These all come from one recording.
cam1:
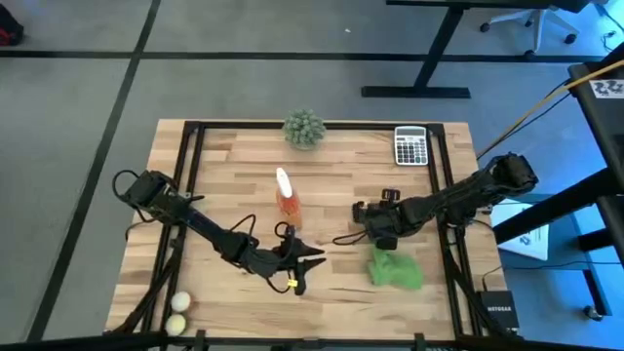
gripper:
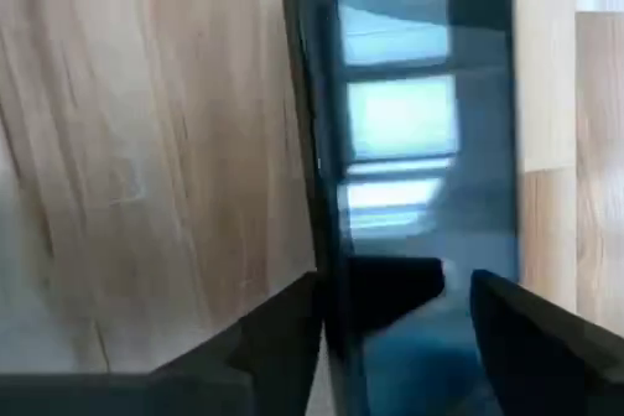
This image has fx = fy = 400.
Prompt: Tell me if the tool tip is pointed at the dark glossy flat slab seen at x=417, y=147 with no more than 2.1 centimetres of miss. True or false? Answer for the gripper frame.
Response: false

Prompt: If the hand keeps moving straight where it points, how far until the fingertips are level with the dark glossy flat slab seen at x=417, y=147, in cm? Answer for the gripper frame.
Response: 1.6 centimetres

